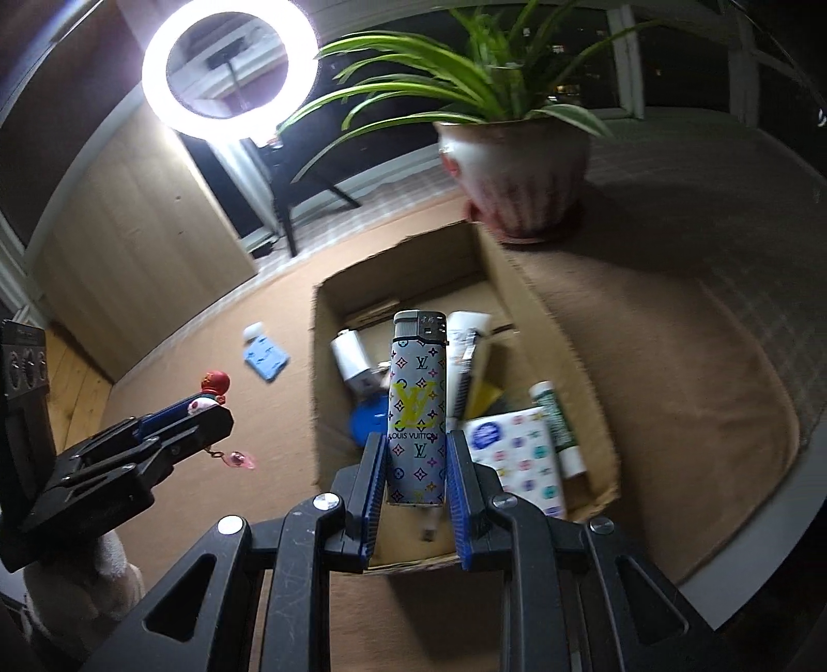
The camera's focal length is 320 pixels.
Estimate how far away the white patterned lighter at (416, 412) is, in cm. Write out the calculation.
Physical span ≈ 8.0 cm
Endpoints: (415, 505), (419, 310)
Span in the image = √((419 − 415)² + (505 − 310)²) = 195 px
Depth = focal length × physical span / span in the image = 320 × 8.0 / 195 = 13.1 cm
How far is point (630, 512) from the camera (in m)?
0.161
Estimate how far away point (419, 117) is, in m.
0.208
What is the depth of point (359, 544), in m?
0.068
